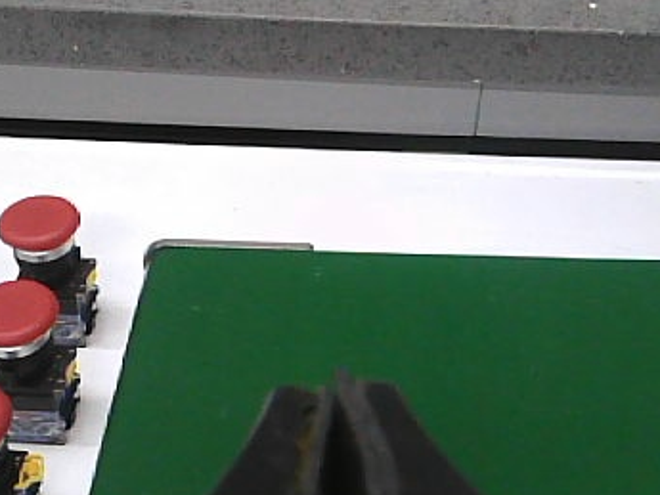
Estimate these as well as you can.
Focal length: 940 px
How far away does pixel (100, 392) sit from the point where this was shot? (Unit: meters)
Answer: About 0.47 meters.
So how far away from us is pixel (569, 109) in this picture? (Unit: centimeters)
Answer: About 61 centimeters.
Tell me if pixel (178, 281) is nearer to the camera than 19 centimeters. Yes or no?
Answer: No.
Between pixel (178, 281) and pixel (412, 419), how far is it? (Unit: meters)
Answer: About 0.33 meters.
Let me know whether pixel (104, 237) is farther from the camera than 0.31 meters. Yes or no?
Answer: Yes.
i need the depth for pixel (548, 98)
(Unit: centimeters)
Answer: About 60 centimeters.
